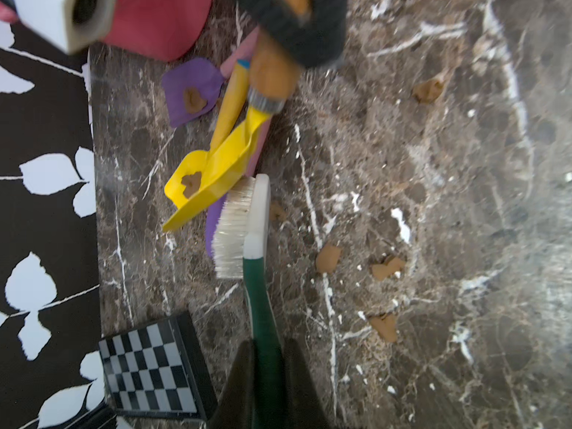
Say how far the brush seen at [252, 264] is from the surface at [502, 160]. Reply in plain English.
Approximately 20.3 cm.

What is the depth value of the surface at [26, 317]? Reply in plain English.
Roughly 43.3 cm.

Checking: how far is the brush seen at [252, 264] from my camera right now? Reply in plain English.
About 11.5 cm from the camera.

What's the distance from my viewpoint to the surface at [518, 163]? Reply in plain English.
The camera is 19.6 cm from the surface at [518, 163].

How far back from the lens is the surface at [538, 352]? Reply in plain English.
Roughly 20.2 cm.

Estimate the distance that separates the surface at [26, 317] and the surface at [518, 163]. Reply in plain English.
My estimate is 73.6 cm.

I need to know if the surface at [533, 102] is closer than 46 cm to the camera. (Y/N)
Y

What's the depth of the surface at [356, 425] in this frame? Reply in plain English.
I'd say 27.3 cm.

